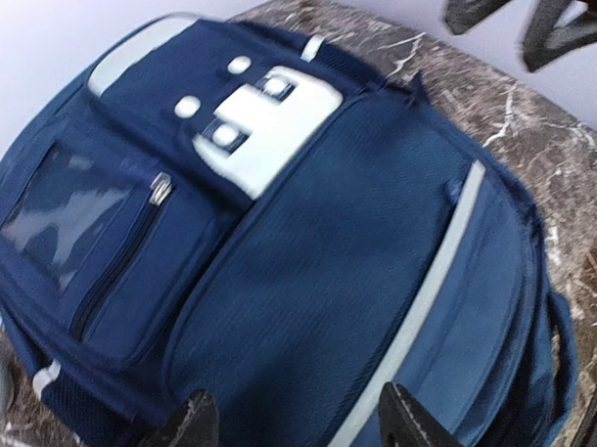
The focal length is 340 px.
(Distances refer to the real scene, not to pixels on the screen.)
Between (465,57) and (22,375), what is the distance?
0.688m

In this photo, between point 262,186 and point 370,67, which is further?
point 370,67

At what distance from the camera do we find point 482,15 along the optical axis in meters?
0.141

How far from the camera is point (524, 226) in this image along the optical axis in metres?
0.207

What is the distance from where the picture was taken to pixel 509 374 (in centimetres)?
15.8

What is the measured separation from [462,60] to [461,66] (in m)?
0.021

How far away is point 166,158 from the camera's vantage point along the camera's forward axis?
19.5 cm

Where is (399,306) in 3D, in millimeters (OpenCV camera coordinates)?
(54, 44, 170)

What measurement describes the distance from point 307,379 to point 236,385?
0.035m

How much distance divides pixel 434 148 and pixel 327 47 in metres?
0.149

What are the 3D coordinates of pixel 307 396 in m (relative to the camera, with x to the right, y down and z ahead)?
(0.005, 0.084, 0.149)

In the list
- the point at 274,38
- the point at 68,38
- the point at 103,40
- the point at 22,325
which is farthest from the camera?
the point at 103,40

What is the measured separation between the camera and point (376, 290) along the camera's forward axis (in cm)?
17.3

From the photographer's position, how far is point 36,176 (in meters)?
0.184

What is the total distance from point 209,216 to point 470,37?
0.558 meters

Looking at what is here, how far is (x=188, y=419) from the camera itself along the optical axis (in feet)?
0.229

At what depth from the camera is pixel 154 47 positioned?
228 mm

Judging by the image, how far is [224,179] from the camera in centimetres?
19.0

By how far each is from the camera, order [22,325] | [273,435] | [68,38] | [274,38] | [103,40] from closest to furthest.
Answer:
[273,435], [22,325], [274,38], [68,38], [103,40]

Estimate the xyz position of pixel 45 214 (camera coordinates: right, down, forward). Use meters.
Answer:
(-0.165, -0.006, 0.176)

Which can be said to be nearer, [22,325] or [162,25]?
[22,325]

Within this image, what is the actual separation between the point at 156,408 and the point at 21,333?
4.88 inches

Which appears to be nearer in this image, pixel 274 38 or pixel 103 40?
pixel 274 38
